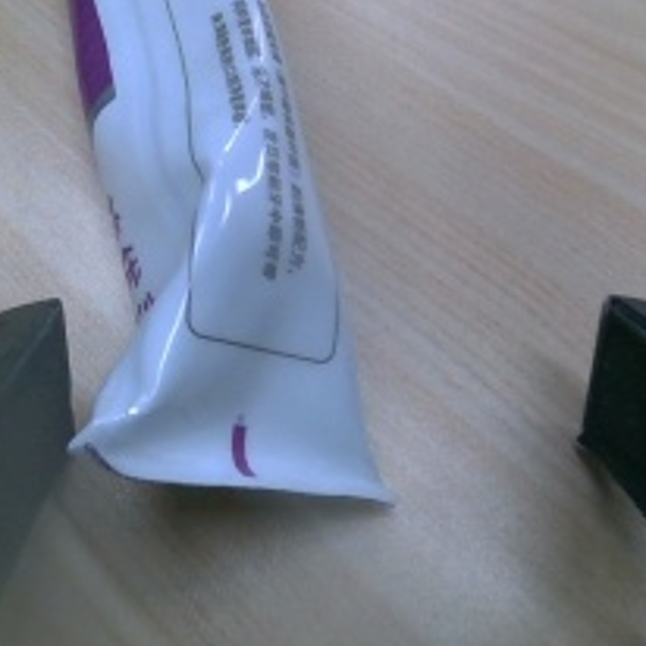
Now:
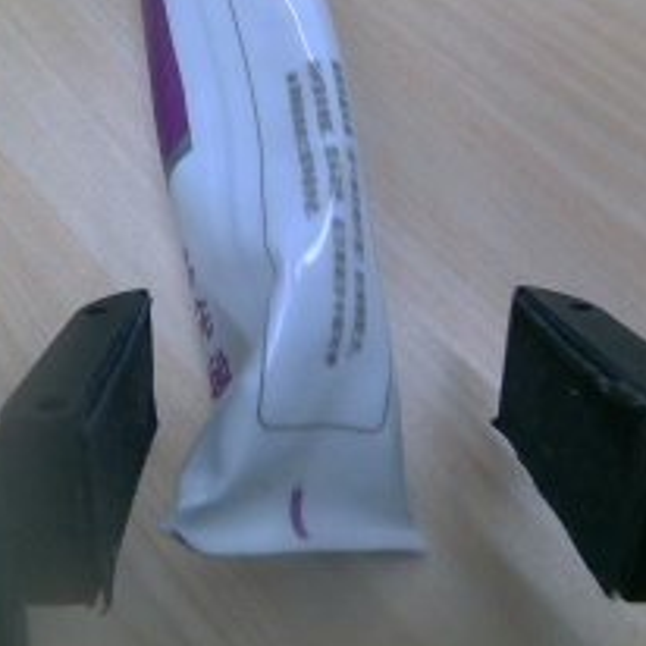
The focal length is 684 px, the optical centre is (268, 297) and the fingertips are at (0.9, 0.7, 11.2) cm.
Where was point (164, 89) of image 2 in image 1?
[86, 47]
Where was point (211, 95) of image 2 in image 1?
[135, 45]
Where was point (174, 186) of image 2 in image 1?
[96, 137]
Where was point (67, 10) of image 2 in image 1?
out of view
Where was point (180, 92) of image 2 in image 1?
[102, 47]
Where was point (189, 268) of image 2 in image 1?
[114, 215]
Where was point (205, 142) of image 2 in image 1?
[128, 87]
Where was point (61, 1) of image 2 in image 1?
out of view
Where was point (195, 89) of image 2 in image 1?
[118, 42]
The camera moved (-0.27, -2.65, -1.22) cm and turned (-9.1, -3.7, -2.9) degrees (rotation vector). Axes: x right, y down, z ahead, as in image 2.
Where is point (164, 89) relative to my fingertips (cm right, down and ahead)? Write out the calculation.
Same point in image 1: (86, 47)
Lens distortion: small
Without the rotation = (86, 47) rotated by (9.1, 3.7, 2.9) degrees = (137, -89)
Shift in y = -89 − 89 = -178 px
Pixels from centre = -89 − 297 = -386 px
Depth = (focal length × move down − pixels from centre × move ahead) / shift = (684 × (-2.65) − (-386) × (-1.22)) / (-178) = (-1812.6 − 470.92) / (-178) = -2283.52 / (-178) = 12.8 cm
Right of the camera = (x − centre x) × depth / focal length = (164 − 268) × 12.8 / 684 = -1.9 cm
Down from the camera = (y − centre y) × depth / focal length = (89 − 297) × 12.8 / 684 = -3.9 cm
From the fingertips = (right, down, depth) − fingertips = (-1.9, -3.9, 12.8) − (0.9, 0.7, 11.2) = (-2.8, -4.6, 1.6) cm
Between the fingers? no
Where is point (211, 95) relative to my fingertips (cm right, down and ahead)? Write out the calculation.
Same point in image 1: (135, 45)
Lens distortion: small
Without the rotation = (135, 45) rotated by (9.1, 3.7, 2.9) degrees = (189, -90)
Shift in y = -90 − 95 = -185 px
Pixels from centre = -90 − 297 = -387 px
Depth = (focal length × move down − pixels from centre × move ahead) / shift = (684 × (-2.65) − (-387) × (-1.22)) / (-185) = (-1812.6 − 472.14) / (-185) = -2284.74 / (-185) = 12.3 cm
Right of the camera = (x − centre x) × depth / focal length = (211 − 268) × 12.3 / 684 = -1.0 cm
Down from the camera = (y − centre y) × depth / focal length = (95 − 297) × 12.3 / 684 = -3.6 cm
From the fingertips = (right, down, depth) − fingertips = (-1.0, -3.6, 12.3) − (0.9, 0.7, 11.2) = (-1.9, -4.3, 1.1) cm
Between the fingers? no
